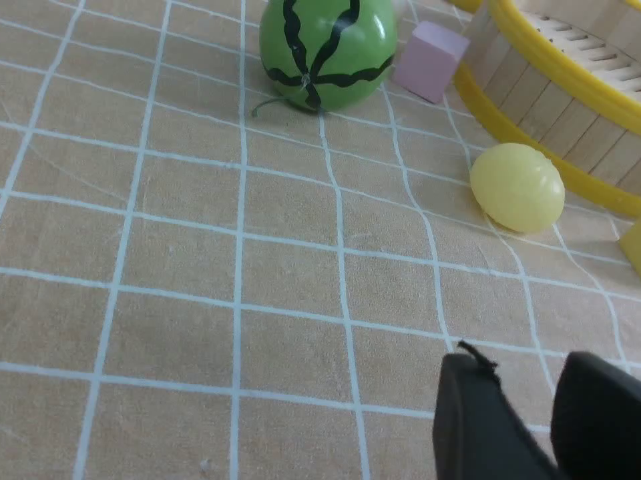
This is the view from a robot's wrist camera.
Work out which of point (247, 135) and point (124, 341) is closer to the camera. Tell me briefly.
That would be point (124, 341).
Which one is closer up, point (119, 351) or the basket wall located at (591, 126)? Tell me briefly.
That's point (119, 351).
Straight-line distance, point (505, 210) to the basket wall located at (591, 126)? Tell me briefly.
They're about 8.6 centimetres apart.
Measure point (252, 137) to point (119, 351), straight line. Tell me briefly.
Somewhere around 14.5 centimetres.
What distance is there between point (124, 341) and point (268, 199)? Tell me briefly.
Roughly 10.3 centimetres.
